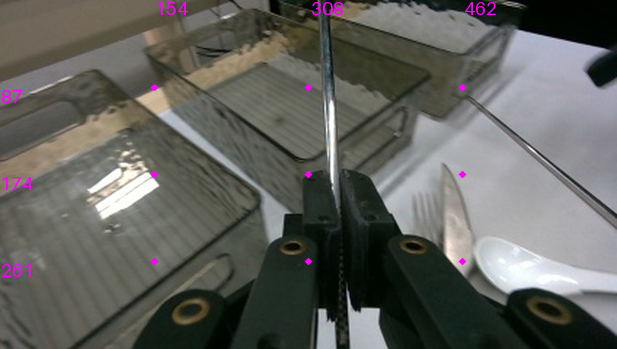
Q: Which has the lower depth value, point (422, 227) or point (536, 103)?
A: point (422, 227)
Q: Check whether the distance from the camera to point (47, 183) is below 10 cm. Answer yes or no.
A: no
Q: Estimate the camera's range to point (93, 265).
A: around 24.6 cm
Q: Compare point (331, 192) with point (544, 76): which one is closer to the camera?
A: point (331, 192)
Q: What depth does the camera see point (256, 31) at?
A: around 42.2 cm
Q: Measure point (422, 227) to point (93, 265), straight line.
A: around 26.2 cm
